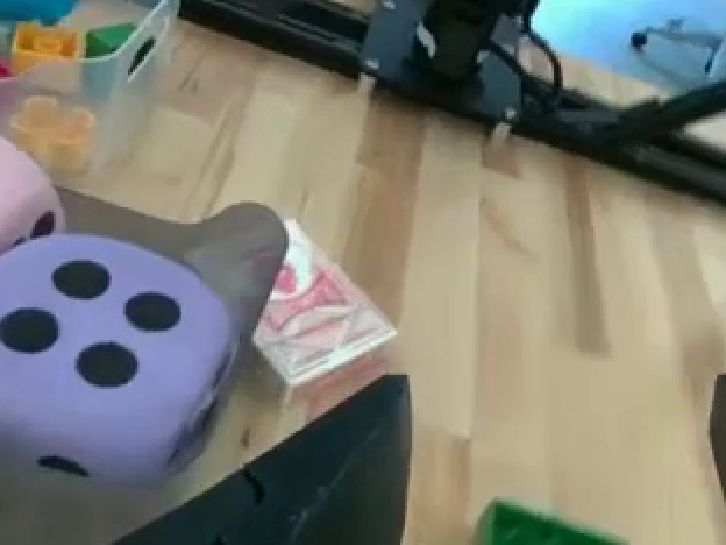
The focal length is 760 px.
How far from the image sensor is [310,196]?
0.467m

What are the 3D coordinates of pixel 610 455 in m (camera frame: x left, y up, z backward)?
(-0.130, -0.097, -0.381)

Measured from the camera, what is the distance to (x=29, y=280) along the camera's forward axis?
264 millimetres

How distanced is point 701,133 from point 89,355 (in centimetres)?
57.6

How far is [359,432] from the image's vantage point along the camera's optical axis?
8.6cm

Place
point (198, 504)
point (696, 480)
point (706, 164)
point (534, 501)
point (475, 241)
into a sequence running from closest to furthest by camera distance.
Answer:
point (198, 504), point (534, 501), point (696, 480), point (475, 241), point (706, 164)

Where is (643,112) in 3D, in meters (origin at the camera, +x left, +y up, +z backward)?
(-0.221, 0.126, -0.567)

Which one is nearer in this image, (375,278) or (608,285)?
(375,278)

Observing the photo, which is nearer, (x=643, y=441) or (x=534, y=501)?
(x=534, y=501)

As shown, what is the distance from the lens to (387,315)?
41.2cm

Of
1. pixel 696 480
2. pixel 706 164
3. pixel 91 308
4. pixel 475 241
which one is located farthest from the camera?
pixel 706 164

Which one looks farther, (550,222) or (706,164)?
(706,164)

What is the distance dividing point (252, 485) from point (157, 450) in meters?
0.179

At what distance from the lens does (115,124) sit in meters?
0.425

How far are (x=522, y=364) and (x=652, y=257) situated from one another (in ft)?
0.572

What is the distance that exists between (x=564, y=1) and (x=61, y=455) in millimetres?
3125

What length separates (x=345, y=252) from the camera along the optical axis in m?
0.439

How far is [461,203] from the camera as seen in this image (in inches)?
19.79

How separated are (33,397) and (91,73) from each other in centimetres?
19.0

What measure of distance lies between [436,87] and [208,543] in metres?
0.530

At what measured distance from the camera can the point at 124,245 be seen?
0.934ft

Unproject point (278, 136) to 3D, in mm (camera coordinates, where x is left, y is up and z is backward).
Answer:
(52, 87, -501)

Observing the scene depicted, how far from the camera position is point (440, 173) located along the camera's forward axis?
522 millimetres
